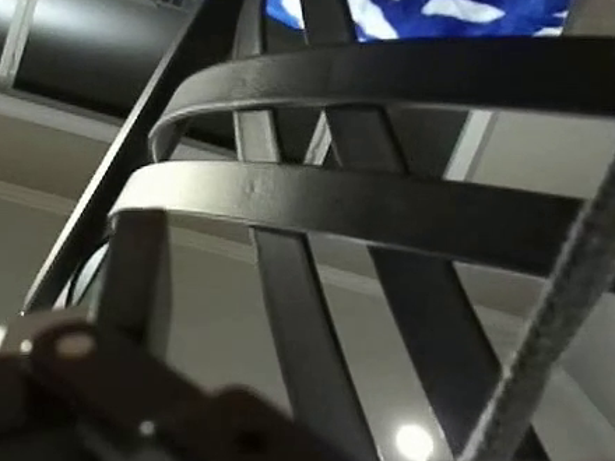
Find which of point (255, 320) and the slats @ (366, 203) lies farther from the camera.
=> Point (255, 320) is further away.
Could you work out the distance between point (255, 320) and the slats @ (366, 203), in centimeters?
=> It's about 402.6cm.
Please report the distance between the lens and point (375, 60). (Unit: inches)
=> Close to 11.1in.
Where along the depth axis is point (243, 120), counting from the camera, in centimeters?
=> I'd say 33.9cm.
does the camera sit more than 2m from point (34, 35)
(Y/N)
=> Y.
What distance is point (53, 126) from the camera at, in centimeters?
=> Estimated at 451.2cm.
